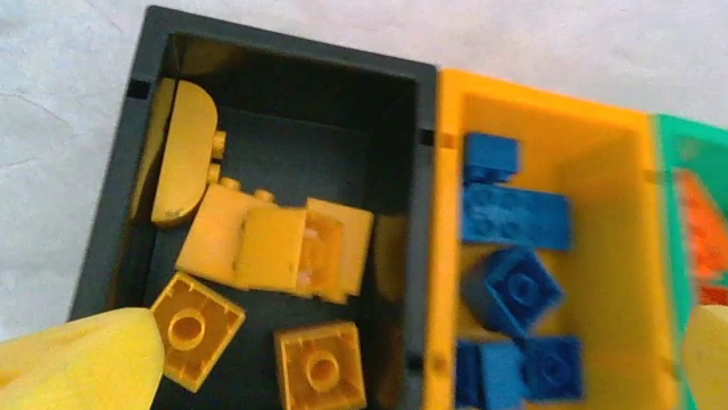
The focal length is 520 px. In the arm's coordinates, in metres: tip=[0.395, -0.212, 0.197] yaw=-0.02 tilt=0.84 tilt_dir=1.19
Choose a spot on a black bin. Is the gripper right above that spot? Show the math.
Black bin: pixel (285, 51)
Where the gripper would land: (283, 319)
Gap right in the picture ≈ -0.016 m
Gap up in the picture ≈ 0.105 m
Picture right, in the arm's axes = (cos(yaw), sin(yaw)) = (cos(-0.02), sin(-0.02)) = (1.000, -0.020)
Picture up, in the arm's axes = (-sin(yaw), cos(yaw)) = (0.020, 1.000)
Move = gap right × picture right + gap up × picture up = -0.016 × (1.000, -0.020) + 0.105 × (0.020, 1.000) = (-0.014, 0.105) m
Goal = tip + move = (0.395, -0.212) + (-0.014, 0.105) = (0.381, -0.107) m
Length of the move = √((-0.014)² + 0.105²) = 0.106 m
Lined up (within 0.02 m)? 0.106 ≥ 0.02, so no
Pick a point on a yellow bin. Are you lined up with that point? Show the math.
Yellow bin: pixel (617, 216)
Where the gripper would land: (283, 319)
Gap right in the picture ≈ 0.157 m
Gap up in the picture ≈ 0.049 m
Picture right, in the arm's axes = (cos(yaw), sin(yaw)) = (cos(-0.02), sin(-0.02)) = (1.000, -0.020)
Picture up, in the arm's axes = (-sin(yaw), cos(yaw)) = (0.020, 1.000)
Move = gap right × picture right + gap up × picture up = 0.157 × (1.000, -0.020) + 0.049 × (0.020, 1.000) = (0.158, 0.046) m
Goal = tip + move = (0.395, -0.212) + (0.158, 0.046) = (0.553, -0.166) m
Length of the move = √(0.158² + 0.046²) = 0.165 m
Lined up (within 0.02 m)? 0.165 ≥ 0.02, so no
